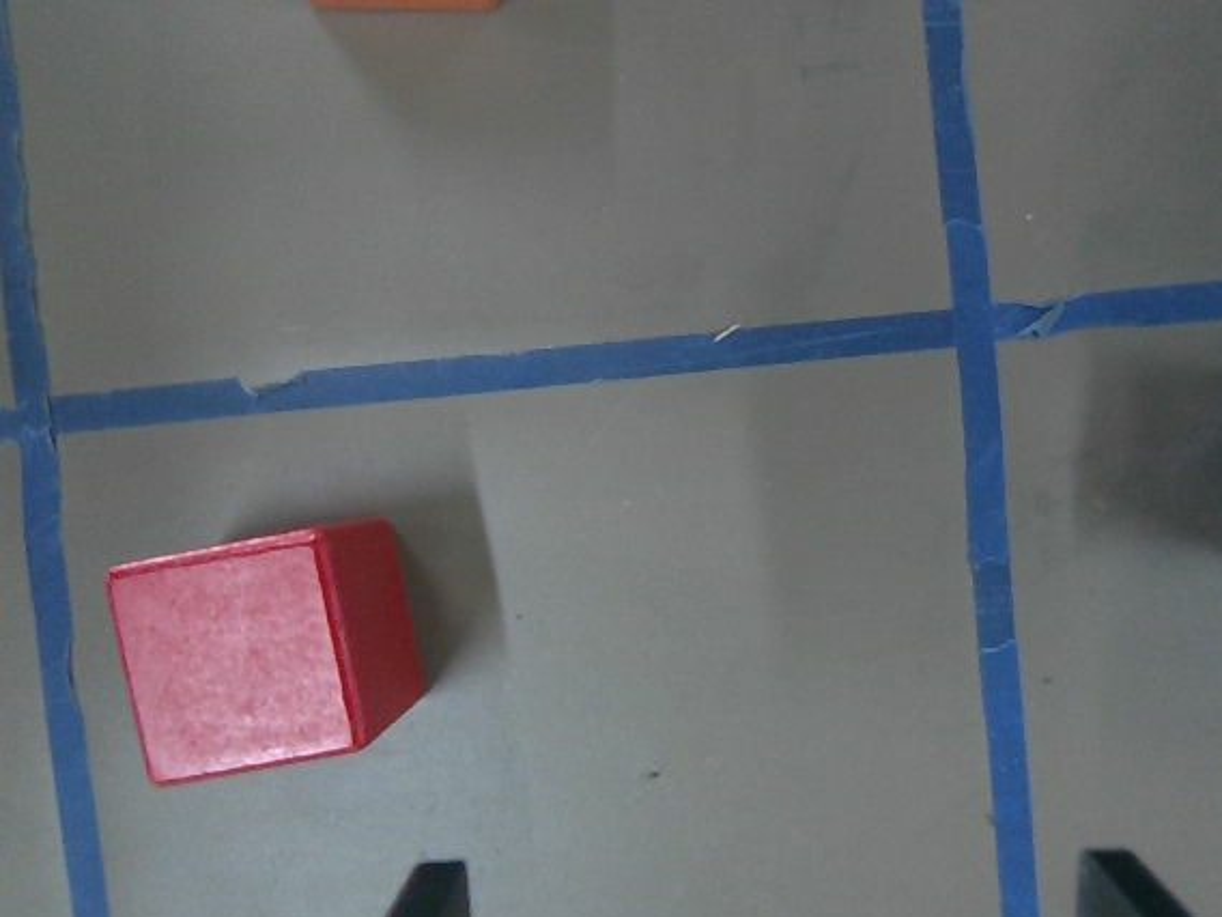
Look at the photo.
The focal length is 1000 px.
Q1. is the red block at (265, 646) thinner than 1in across
(A) Yes
(B) No
A1. B

Q2. What's the distance from my viewpoint to the red block at (265, 646)?
(A) 60.2in
(B) 8.4in
(C) 31.2in
(D) 16.2in
A2. B

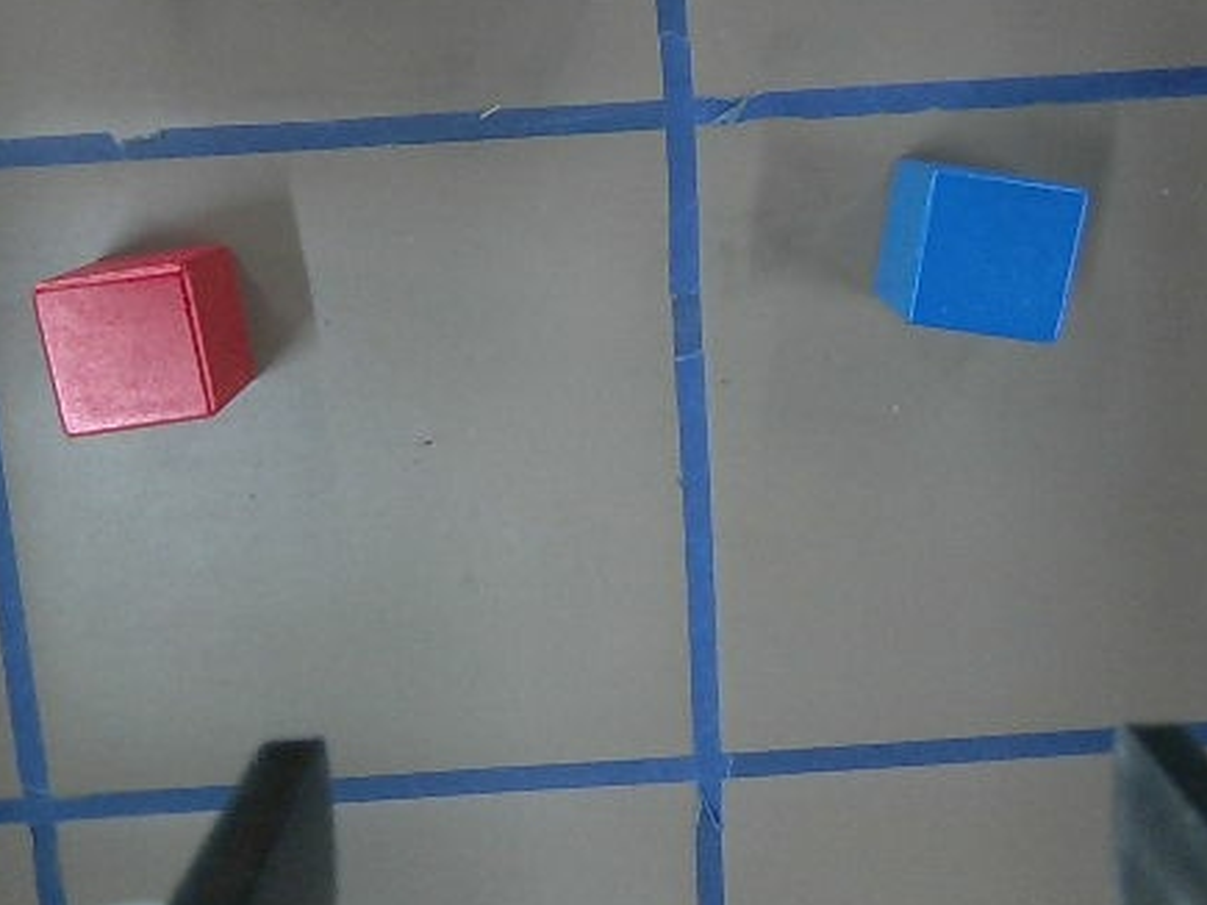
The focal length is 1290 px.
Q3. What's the distance from my viewpoint to the red block?
(A) 61.6in
(B) 7.7in
(C) 30.8in
(D) 15.4in
A3. D

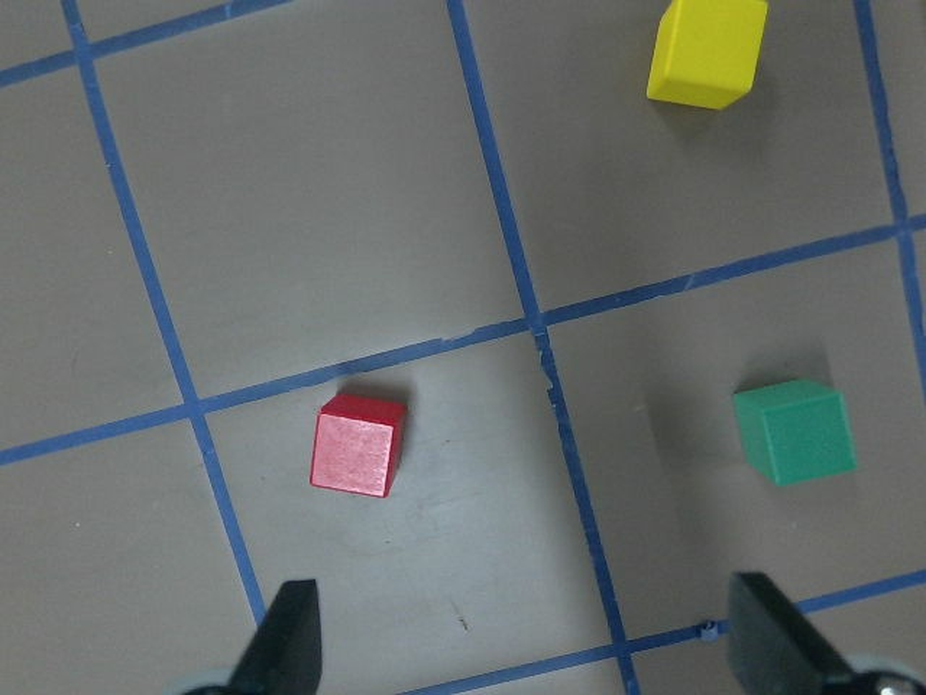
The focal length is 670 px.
Q4. What's the distance from my viewpoint to the red block at (358, 430)?
(A) 36.4in
(B) 55.4in
(C) 15.7in
(D) 23.9in
A4. C

